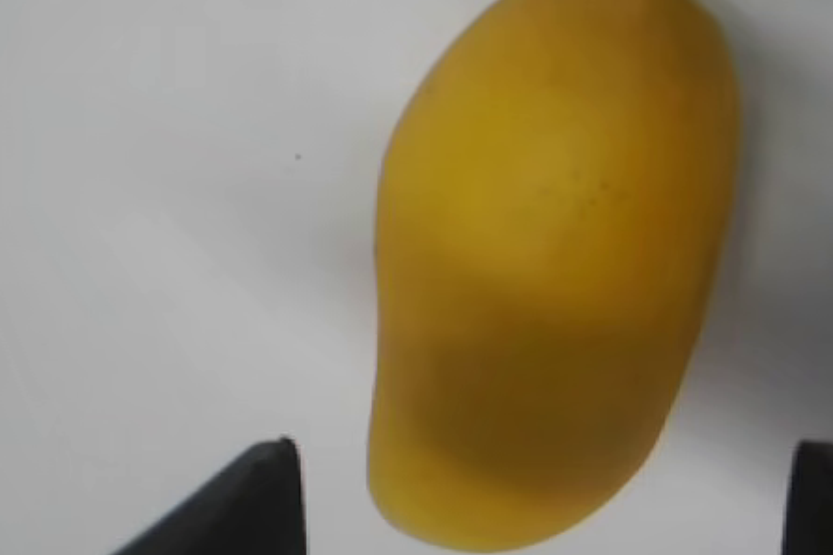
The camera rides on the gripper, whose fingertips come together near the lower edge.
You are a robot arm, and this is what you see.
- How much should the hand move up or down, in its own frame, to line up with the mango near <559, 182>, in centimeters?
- Up by 3.6 centimeters.
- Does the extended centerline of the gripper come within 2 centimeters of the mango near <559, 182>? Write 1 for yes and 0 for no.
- 0
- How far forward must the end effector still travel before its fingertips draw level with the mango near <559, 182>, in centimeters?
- 4.2 centimeters.
